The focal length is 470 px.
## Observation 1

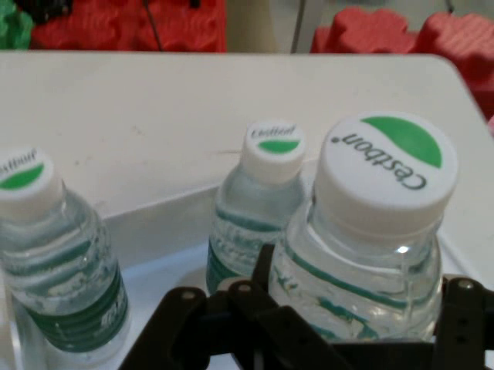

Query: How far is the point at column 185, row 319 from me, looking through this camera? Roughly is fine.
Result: The depth of the point at column 185, row 319 is 0.12 m.
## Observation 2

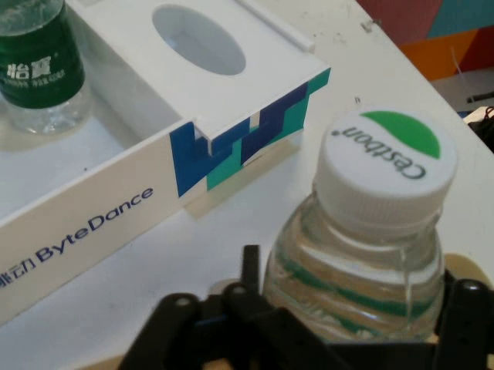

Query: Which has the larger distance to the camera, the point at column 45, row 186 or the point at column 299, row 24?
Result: Measured from the camera, the farther of the point at column 45, row 186 and the point at column 299, row 24 is the point at column 299, row 24.
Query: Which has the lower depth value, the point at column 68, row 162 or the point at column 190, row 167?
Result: The point at column 68, row 162 and the point at column 190, row 167 differ in depth, and the closer of them is the point at column 190, row 167.
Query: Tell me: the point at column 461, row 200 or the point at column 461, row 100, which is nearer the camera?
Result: Comparing the point at column 461, row 200 with the point at column 461, row 100, the nearer to the camera is the point at column 461, row 200.
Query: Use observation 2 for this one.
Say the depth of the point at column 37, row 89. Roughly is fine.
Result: The image puts the point at column 37, row 89 at a depth of 0.31 m.
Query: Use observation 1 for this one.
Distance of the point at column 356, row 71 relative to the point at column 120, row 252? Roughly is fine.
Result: The point at column 120, row 252 and the point at column 356, row 71 are 0.38 m apart.
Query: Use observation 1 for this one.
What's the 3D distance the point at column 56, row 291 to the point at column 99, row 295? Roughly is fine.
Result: The straight-line distance between the point at column 56, row 291 and the point at column 99, row 295 is 0.03 m.
